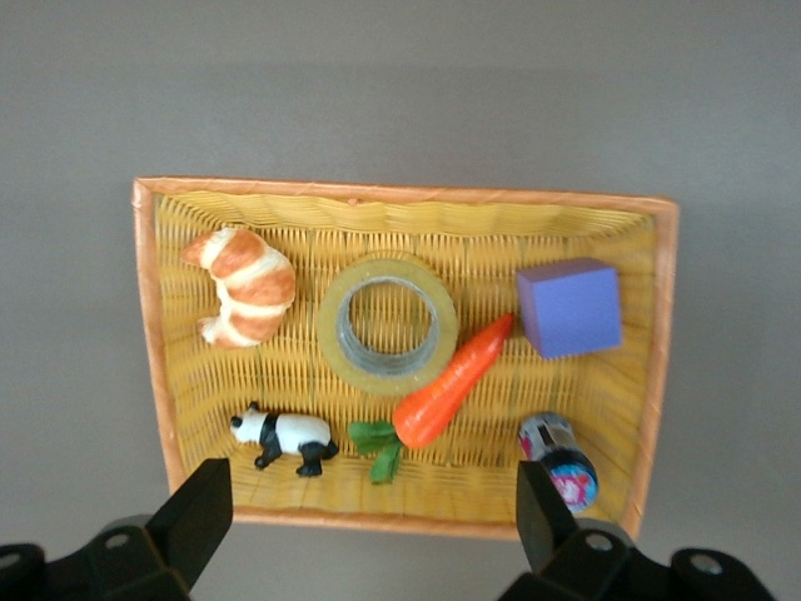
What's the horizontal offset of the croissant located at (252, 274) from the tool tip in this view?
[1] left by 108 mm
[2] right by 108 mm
[1]
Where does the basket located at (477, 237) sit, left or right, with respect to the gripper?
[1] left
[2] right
[2]
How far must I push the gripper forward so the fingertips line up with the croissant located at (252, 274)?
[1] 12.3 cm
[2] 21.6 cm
[2]
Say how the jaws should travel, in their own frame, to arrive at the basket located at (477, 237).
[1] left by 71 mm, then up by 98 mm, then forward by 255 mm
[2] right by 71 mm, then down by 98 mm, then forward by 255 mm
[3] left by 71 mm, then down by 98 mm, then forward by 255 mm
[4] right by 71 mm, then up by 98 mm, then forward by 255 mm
[4]
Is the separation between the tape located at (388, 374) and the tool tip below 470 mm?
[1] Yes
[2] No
[1]
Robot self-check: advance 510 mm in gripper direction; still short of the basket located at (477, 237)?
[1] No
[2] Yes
[1]
